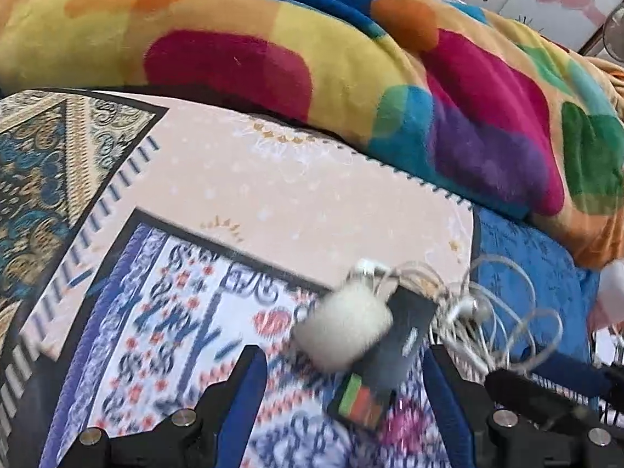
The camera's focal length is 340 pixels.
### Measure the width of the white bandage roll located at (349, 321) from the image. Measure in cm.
about 3.6 cm

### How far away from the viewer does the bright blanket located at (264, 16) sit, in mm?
about 206 mm

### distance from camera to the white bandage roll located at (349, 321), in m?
about 0.127 m

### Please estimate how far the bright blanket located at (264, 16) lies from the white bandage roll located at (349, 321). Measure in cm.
about 24.1 cm

